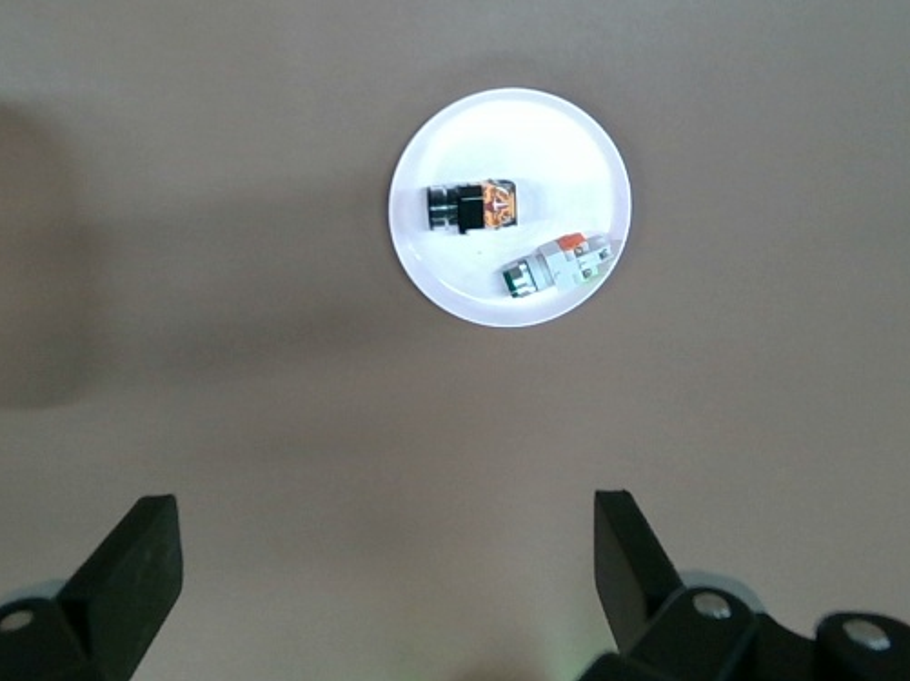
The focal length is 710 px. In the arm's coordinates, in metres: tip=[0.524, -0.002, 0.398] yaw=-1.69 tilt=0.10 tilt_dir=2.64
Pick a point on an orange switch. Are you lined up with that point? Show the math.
Orange switch: pixel (473, 207)
Where the gripper would land: (432, 222)
Gap right in the picture ≈ 0.031 m
Gap up in the picture ≈ 0.012 m
Picture right, in the arm's axes = (cos(yaw), sin(yaw)) = (cos(-1.69), sin(-1.69)) = (-0.119, -0.993)
Picture up, in the arm's axes = (-sin(yaw), cos(yaw)) = (0.993, -0.119)
Move = gap right × picture right + gap up × picture up = 0.031 × (-0.119, -0.993) + 0.012 × (0.993, -0.119) = (0.008, -0.032) m
New position = tip + move = (0.524, -0.002) + (0.008, -0.032) = (0.532, -0.034) m
Length of the move = √(0.008² + (-0.032)²) = 0.033 m
Lined up (within 0.02 m)? 0.033 ≥ 0.02, so no
